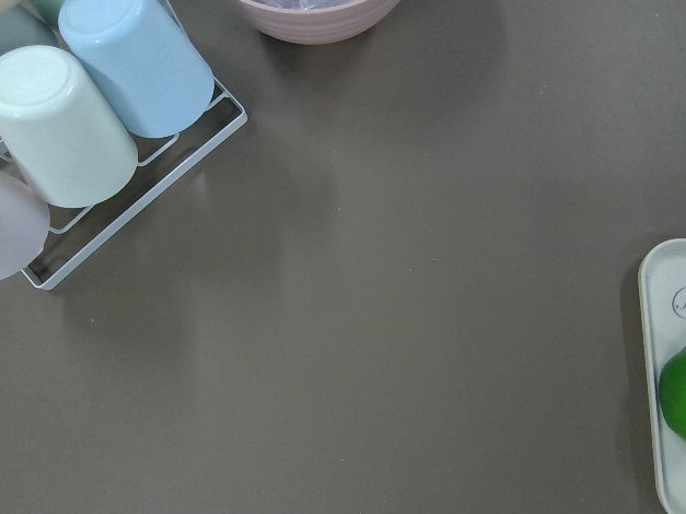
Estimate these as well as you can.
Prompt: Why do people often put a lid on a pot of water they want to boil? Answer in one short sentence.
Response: The lid traps heat, so the water boils faster.

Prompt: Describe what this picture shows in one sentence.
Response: A plain grey-brown surface seen from above, with pastel cups on a white wire rack at the upper left, part of a pink bowl at the top, and a white tray holding a green object at the right edge.

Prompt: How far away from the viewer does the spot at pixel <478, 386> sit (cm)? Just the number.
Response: 39.8

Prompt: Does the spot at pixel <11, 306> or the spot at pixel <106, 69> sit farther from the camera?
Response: spot at pixel <11, 306>

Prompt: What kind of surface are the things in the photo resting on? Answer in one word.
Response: Tabletop

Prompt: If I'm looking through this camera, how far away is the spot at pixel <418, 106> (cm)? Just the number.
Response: 44.8

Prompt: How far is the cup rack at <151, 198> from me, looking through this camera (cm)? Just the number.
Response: 43.4

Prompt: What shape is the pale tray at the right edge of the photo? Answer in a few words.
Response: Rectangular with rounded corners

